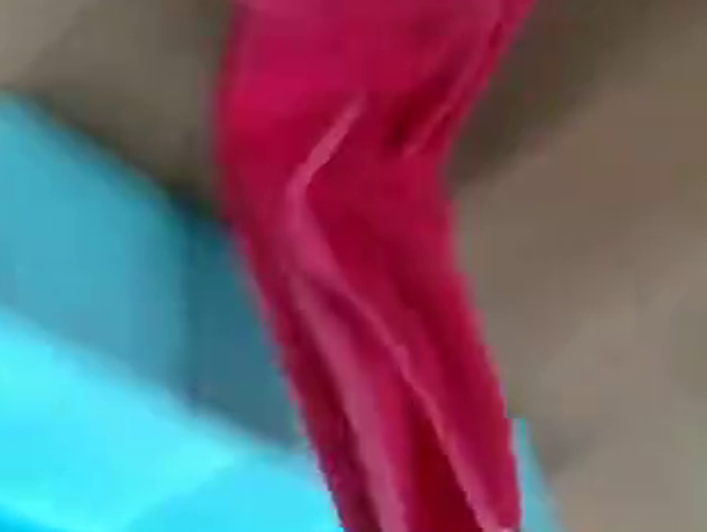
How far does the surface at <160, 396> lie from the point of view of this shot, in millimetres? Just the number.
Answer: 269
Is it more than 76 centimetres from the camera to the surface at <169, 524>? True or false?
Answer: false
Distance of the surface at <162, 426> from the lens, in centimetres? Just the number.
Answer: 44.0
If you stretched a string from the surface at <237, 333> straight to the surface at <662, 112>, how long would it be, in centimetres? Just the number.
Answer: 18.0
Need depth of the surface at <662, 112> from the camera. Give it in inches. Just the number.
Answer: 13.0
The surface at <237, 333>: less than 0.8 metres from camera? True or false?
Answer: true
